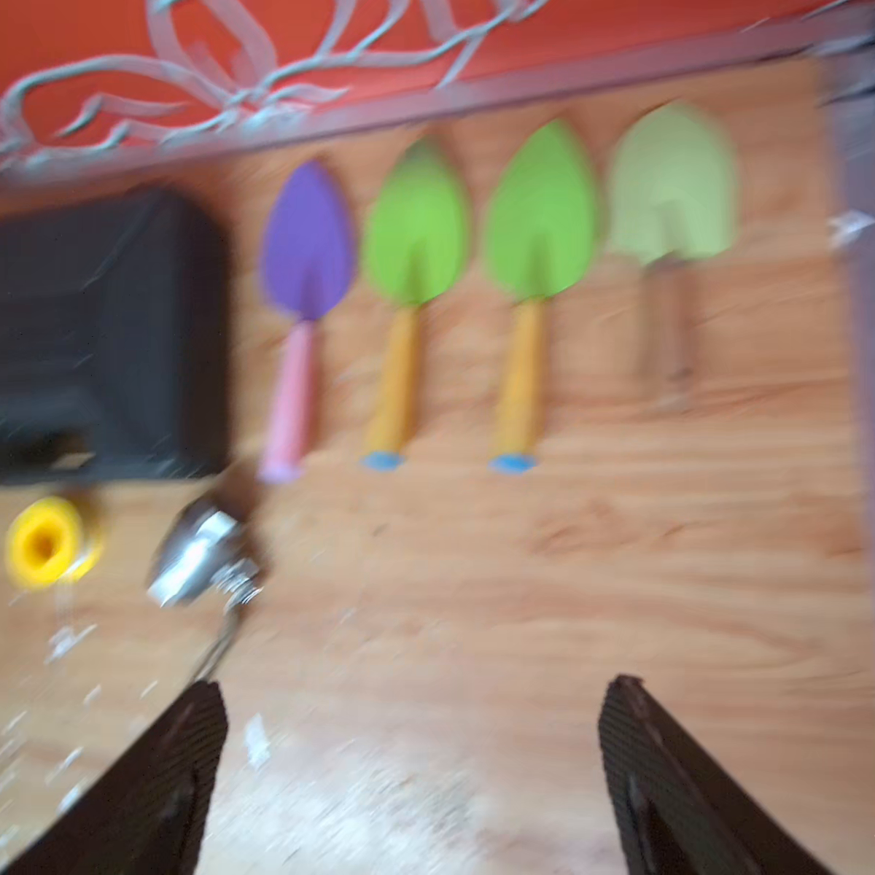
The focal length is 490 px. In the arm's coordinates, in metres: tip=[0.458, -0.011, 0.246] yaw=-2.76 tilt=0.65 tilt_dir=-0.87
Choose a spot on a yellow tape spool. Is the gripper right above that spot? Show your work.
Yellow tape spool: at (51, 542)
Going straight down, the gripper lands at: (500, 568)
Gap right in the image ≈ -0.343 m
Gap up in the image ≈ 0.009 m
Image right, in the arm's axes = (cos(yaw), sin(yaw)) = (cos(-2.76), sin(-2.76)) = (-0.928, -0.372)
Image up, in the arm's axes = (-sin(yaw), cos(yaw)) = (0.372, -0.928)
Move = gap right · image right + gap up · image up = -0.343 · (-0.928, -0.372) + 0.009 · (0.372, -0.928) = (0.322, 0.119) m
Target = tip + move = (0.458, -0.011) + (0.322, 0.119) = (0.780, 0.108) m
Length of the move = √(0.322² + 0.119²) = 0.343 m
Lined up (within 0.02 m)? 0.343 ≥ 0.02, so no
